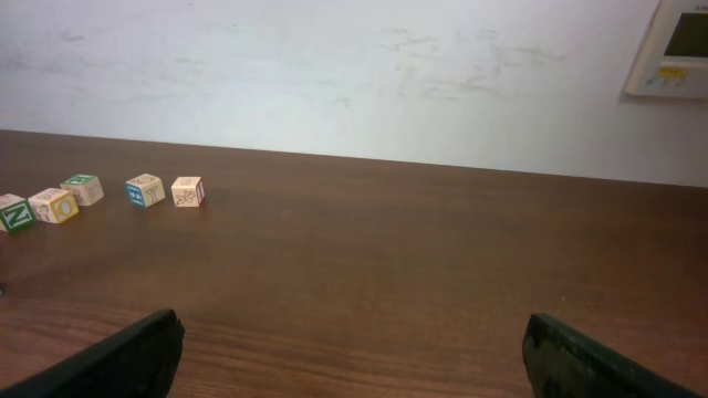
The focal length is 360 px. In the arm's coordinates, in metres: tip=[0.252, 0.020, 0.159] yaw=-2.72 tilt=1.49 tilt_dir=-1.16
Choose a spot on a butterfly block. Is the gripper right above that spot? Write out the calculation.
Butterfly block: pixel (188, 187)
Where the gripper would land: below the picture
Error right in the picture: about -0.203 m
Error up in the picture: about 0.339 m
Picture right, in the arm's axes = (cos(yaw), sin(yaw)) = (cos(-2.72), sin(-2.72)) = (-0.912, -0.409)
Picture up, in the arm's axes = (-sin(yaw), cos(yaw)) = (0.409, -0.912)
Move = error right * picture right + error up * picture up = -0.203 * (-0.912, -0.409) + 0.339 * (0.409, -0.912) = (0.324, -0.226) m
Goal = tip + move = (0.252, 0.020) + (0.324, -0.226) = (0.576, -0.206) m
Distance to move = sqrt(0.324^2 + (-0.226)^2) = 0.395 m
Lined up (within 0.02 m)? 0.395 >= 0.02, so no
